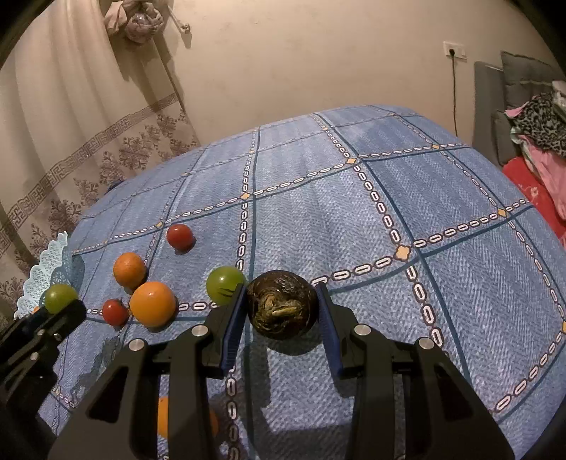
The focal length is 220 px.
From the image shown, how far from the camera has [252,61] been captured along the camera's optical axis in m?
0.780

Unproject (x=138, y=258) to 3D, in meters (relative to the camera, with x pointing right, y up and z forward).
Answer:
(-0.149, -0.026, 0.193)

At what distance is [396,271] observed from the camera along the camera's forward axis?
13.0 cm

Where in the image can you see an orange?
(161,421)

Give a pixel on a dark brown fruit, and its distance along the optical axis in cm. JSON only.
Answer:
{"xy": [282, 309], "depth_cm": 9.7}

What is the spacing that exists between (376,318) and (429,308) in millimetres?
35

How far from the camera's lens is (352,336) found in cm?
7.0

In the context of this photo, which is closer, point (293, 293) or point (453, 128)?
point (293, 293)

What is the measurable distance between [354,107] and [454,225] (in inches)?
14.27

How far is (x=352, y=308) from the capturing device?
0.124 metres

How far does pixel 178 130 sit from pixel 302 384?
1179 mm

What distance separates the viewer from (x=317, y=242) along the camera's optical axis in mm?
169

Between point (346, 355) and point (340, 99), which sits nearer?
point (346, 355)

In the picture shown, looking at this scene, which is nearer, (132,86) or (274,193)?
(274,193)

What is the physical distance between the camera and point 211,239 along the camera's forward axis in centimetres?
21.2

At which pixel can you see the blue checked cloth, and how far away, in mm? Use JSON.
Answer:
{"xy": [371, 219], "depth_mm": 168}

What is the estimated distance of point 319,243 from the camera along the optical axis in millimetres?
167

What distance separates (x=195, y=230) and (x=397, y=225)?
0.659 ft

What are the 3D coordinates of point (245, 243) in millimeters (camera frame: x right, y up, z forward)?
(-32, -9, 194)

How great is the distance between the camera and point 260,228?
0.665 ft
